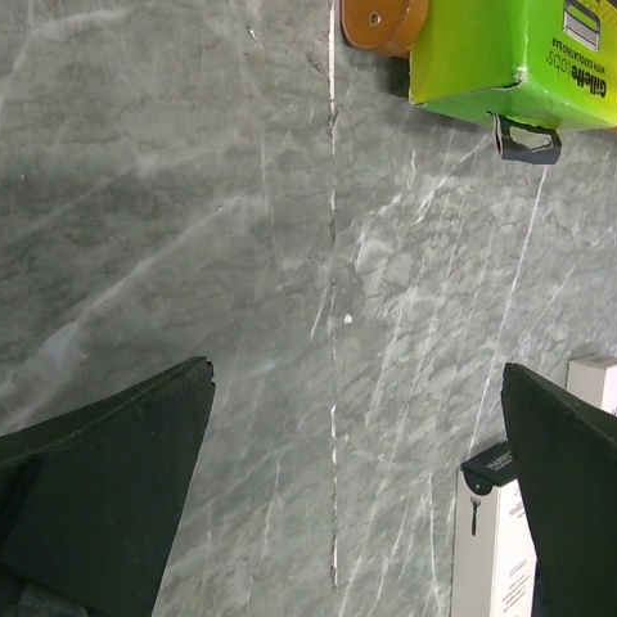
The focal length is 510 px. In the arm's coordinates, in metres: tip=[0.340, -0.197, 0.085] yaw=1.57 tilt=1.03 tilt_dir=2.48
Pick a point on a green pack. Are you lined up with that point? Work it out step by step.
Green pack: at (519, 58)
Where the gripper would land if it went straight down: (230, 336)
Gap right in the picture: about 0.070 m
Gap up in the picture: about 0.104 m
Picture right, in the arm's axes = (cos(yaw), sin(yaw)) = (cos(1.57), sin(1.57)) = (0.001, 1.000)
Picture up, in the arm's axes = (-sin(yaw), cos(yaw)) = (-1.000, 0.001)
Move = gap right * picture right + gap up * picture up = 0.070 * (0.001, 1.000) + 0.104 * (-1.000, 0.001) = (-0.104, 0.070) m
Target = tip + move = (0.340, -0.197) + (-0.104, 0.070) = (0.236, -0.127) m
Distance to move = sqrt((-0.104)^2 + 0.070^2) = 0.125 m
Lined up (within 0.02 m)? 0.125 >= 0.02, so no
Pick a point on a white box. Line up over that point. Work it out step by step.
White box: at (494, 540)
Where the gripper would land if it went straight down: (230, 336)
Gap right in the picture: about 0.163 m
Gap up in the picture: about -0.149 m
Picture right, in the arm's axes = (cos(yaw), sin(yaw)) = (cos(1.57), sin(1.57)) = (0.001, 1.000)
Picture up, in the arm's axes = (-sin(yaw), cos(yaw)) = (-1.000, 0.001)
Move = gap right * picture right + gap up * picture up = 0.163 * (0.001, 1.000) + (-0.149) * (-1.000, 0.001) = (0.149, 0.163) m
Target = tip + move = (0.340, -0.197) + (0.149, 0.163) = (0.489, -0.034) m
Distance to move = sqrt(0.149^2 + 0.163^2) = 0.221 m
Lined up to begin with (within 0.02 m)? 0.221 >= 0.02, so no
